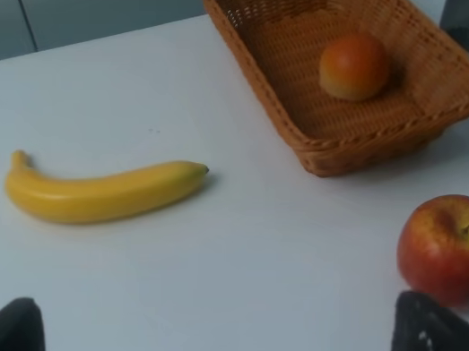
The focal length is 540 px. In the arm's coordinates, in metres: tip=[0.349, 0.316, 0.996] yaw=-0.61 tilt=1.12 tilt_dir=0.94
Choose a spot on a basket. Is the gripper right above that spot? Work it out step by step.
Basket: pixel (356, 156)
Spot straight below the gripper: below the image
Gap right in the image ≈ 0.140 m
Gap up in the image ≈ 0.260 m
Image right, in the arm's axes = (cos(yaw), sin(yaw)) = (cos(-0.61), sin(-0.61)) = (0.820, -0.573)
Image up, in the arm's axes = (-sin(yaw), cos(yaw)) = (0.573, 0.820)
Move = gap right × image right + gap up × image up = 0.140 × (0.820, -0.573) + 0.260 × (0.573, 0.820) = (0.264, 0.133) m
Target = tip + move = (0.349, 0.316) + (0.264, 0.133) = (0.613, 0.449) m
Distance to move = √(0.264² + 0.133²) = 0.296 m
Lined up (within 0.02 m)? 0.296 ≥ 0.02, so no
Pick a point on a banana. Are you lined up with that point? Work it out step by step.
Banana: pixel (101, 192)
Spot straight below the gripper: below the image
Gap right in the image ≈ -0.077 m
Gap up in the image ≈ 0.241 m
Image right, in the arm's axes = (cos(yaw), sin(yaw)) = (cos(-0.61), sin(-0.61)) = (0.820, -0.573)
Image up, in the arm's axes = (-sin(yaw), cos(yaw)) = (0.573, 0.820)
Move = gap right × image right + gap up × image up = -0.077 × (0.820, -0.573) + 0.241 × (0.573, 0.820) = (0.075, 0.242) m
Target = tip + move = (0.349, 0.316) + (0.075, 0.242) = (0.424, 0.558) m
Distance to move = √(0.075² + 0.242²) = 0.253 m
Lined up (within 0.02 m)? 0.253 ≥ 0.02, so no
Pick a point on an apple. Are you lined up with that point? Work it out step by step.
Apple: pixel (443, 247)
Spot straight below the gripper: below the image
Gap right in the image ≈ 0.173 m
Gap up in the image ≈ 0.154 m
Image right, in the arm's axes = (cos(yaw), sin(yaw)) = (cos(-0.61), sin(-0.61)) = (0.820, -0.573)
Image up, in the arm's axes = (-sin(yaw), cos(yaw)) = (0.573, 0.820)
Move = gap right × image right + gap up × image up = 0.173 × (0.820, -0.573) + 0.154 × (0.573, 0.820) = (0.230, 0.027) m
Target = tip + move = (0.349, 0.316) + (0.230, 0.027) = (0.579, 0.343) m
Distance to move = √(0.230² + 0.027²) = 0.232 m
Lined up (within 0.02 m)? 0.232 ≥ 0.02, so no
